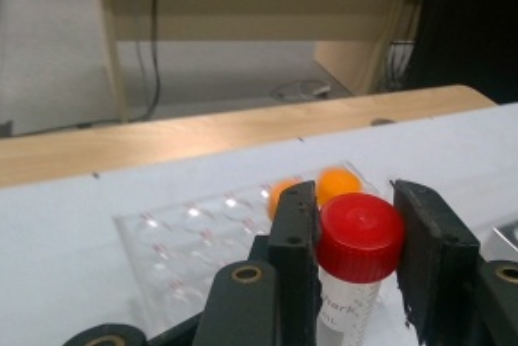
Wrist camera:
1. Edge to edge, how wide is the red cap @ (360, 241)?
1.9cm
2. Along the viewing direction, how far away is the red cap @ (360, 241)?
9.0cm
